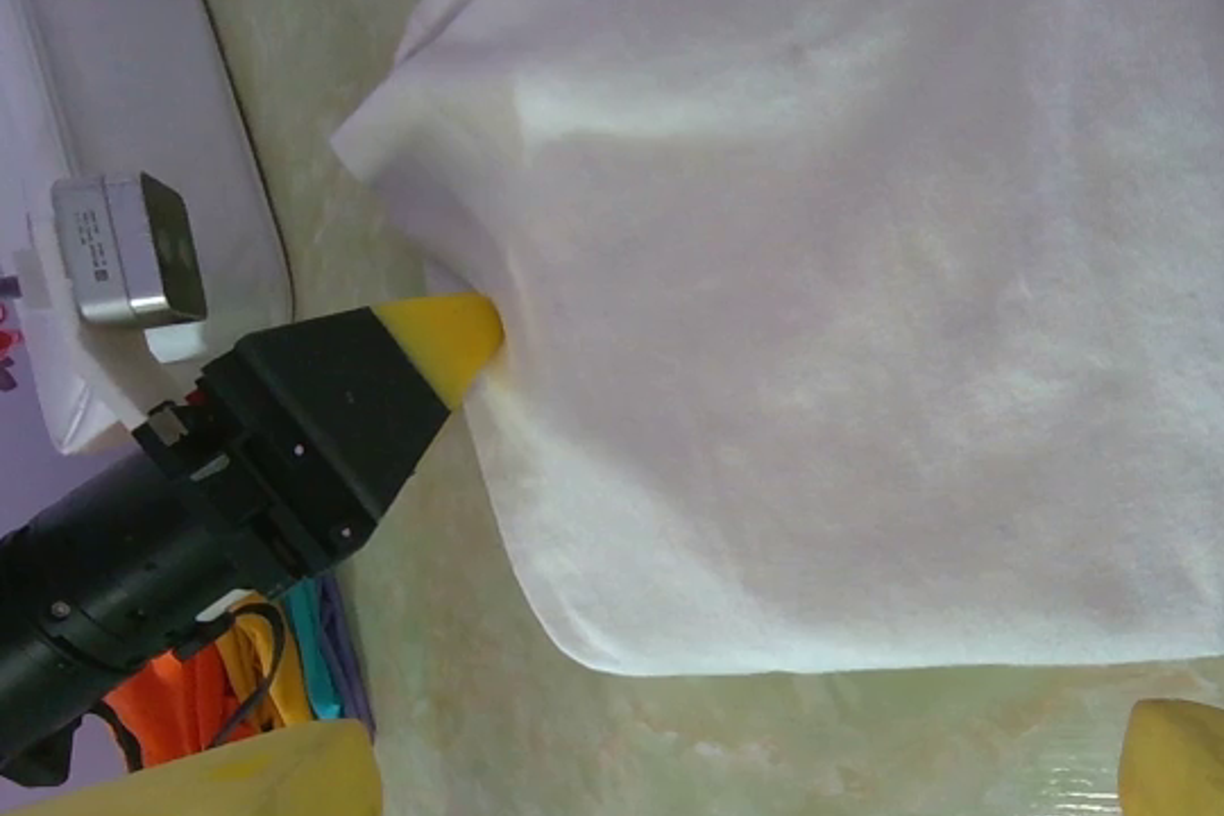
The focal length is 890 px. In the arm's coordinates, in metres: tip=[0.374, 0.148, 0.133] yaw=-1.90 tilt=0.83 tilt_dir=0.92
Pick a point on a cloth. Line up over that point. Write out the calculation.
Cloth: pixel (955, 245)
Spot straight below the gripper: (1136, 523)
Error right in the image ≈ -0.036 m
Error up in the image ≈ 0.050 m
Image right, in the arm's axes = (cos(yaw), sin(yaw)) = (cos(-1.90), sin(-1.90)) = (-0.323, -0.946)
Image up, in the arm's axes = (-sin(yaw), cos(yaw)) = (0.946, -0.323)
Move = error right × image right + error up × image up = -0.036 × (-0.323, -0.946) + 0.050 × (0.946, -0.323) = (0.059, 0.018) m
Goal = tip + move = (0.374, 0.148) + (0.059, 0.018) = (0.433, 0.166) m
Distance to move = √(0.059² + 0.018²) = 0.062 m
Lined up before the move (within 0.02 m)? 0.062 ≥ 0.02, so no
